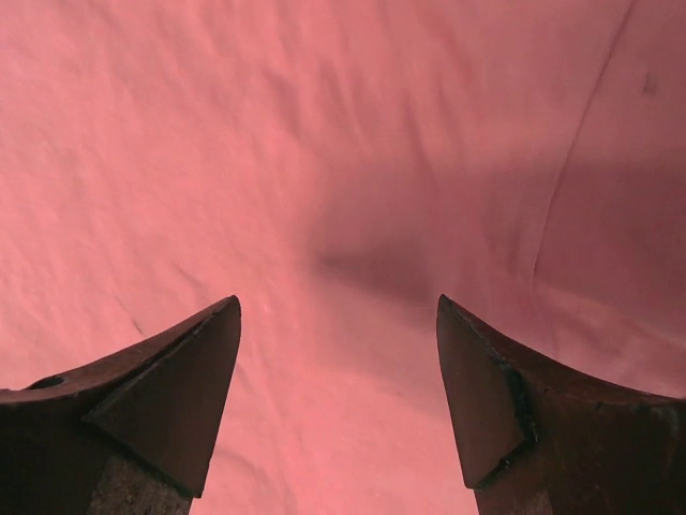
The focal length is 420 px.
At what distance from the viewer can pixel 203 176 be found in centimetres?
17.5

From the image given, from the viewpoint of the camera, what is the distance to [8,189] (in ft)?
0.644

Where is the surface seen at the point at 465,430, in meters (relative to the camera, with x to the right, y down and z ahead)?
(0.030, 0.046, 0.109)

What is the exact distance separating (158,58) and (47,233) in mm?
105

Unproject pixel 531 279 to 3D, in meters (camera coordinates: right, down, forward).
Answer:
(0.070, 0.009, 0.164)

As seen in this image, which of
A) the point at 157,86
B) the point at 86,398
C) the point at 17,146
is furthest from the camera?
the point at 17,146

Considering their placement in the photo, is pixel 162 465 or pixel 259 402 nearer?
pixel 162 465

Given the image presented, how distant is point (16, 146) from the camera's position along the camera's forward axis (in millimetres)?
188

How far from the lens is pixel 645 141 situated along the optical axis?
14.1cm

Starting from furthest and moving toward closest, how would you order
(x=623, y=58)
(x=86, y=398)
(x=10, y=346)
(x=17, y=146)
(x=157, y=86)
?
(x=10, y=346), (x=17, y=146), (x=157, y=86), (x=623, y=58), (x=86, y=398)

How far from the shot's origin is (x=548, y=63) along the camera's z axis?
13.8 centimetres

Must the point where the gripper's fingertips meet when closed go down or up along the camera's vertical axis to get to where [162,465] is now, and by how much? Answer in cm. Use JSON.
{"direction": "down", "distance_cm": 2.6}

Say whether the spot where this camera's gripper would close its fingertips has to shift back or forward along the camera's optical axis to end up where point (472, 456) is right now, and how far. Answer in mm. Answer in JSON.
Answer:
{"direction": "back", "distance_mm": 46}

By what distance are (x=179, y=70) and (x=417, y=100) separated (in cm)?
9.2

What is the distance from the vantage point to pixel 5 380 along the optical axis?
0.244 meters

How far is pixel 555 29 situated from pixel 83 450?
16.4cm

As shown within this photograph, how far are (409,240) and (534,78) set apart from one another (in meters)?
0.071

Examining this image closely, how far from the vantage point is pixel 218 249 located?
186 mm

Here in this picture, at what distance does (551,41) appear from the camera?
136 mm

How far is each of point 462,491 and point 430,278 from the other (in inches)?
4.55

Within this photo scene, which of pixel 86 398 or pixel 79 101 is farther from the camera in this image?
pixel 79 101

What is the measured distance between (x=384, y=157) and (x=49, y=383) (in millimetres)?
123

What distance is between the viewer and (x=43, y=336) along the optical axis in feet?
0.739

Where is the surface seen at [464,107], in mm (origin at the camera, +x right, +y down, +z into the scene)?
(40, -52, 148)

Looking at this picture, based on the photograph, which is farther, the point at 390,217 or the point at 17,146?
the point at 17,146

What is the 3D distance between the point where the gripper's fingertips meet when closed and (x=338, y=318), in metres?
0.039

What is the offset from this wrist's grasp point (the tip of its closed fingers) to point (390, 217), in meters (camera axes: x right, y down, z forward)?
(0.021, -0.033, 0.017)
